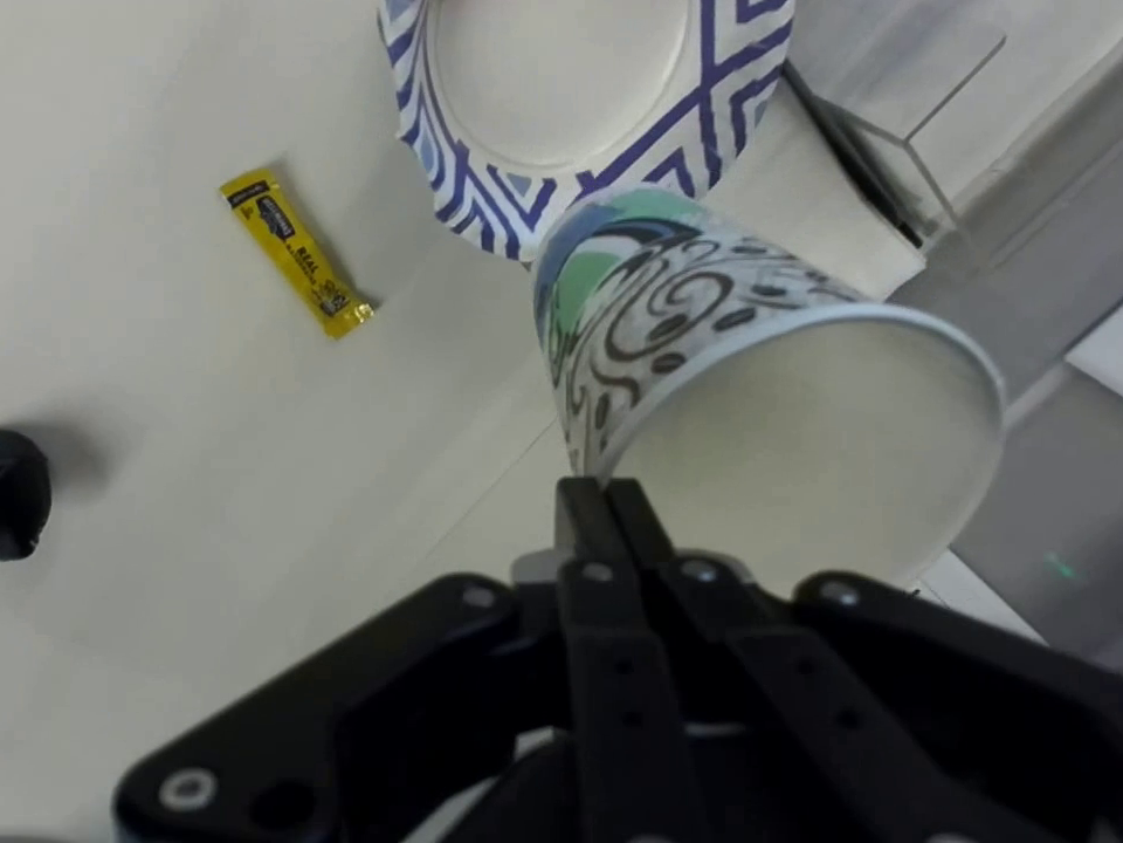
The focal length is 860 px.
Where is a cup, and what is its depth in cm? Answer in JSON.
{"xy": [800, 466], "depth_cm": 21.3}
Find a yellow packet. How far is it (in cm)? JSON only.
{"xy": [260, 206], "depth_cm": 43.4}
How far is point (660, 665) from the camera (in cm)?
9.9
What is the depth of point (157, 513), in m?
0.542
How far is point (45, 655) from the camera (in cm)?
58.8
